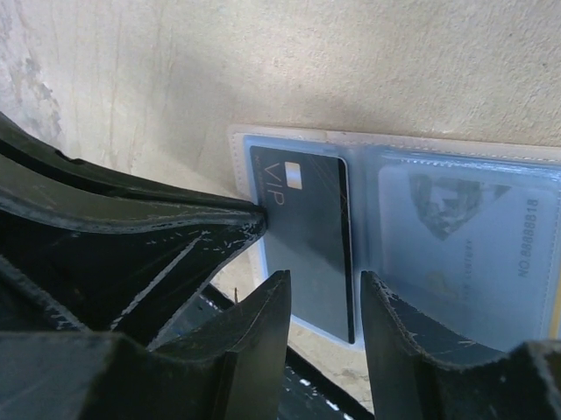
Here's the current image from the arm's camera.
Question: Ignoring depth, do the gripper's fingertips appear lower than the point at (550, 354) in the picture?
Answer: no

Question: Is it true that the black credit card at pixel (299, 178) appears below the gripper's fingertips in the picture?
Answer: no

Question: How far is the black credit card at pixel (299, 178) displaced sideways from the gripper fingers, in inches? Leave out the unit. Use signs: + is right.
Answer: -0.4

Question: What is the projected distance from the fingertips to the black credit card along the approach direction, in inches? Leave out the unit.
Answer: 1.4

